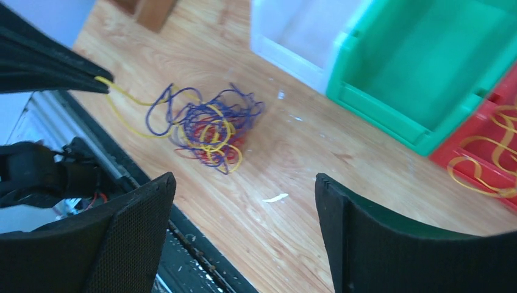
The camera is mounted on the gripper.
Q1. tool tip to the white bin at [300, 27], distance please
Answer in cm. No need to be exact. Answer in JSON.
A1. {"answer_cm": 28}

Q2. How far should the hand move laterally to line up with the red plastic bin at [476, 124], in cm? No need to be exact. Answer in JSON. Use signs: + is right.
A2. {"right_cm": 18}

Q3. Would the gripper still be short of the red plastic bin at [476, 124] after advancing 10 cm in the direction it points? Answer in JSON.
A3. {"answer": false}

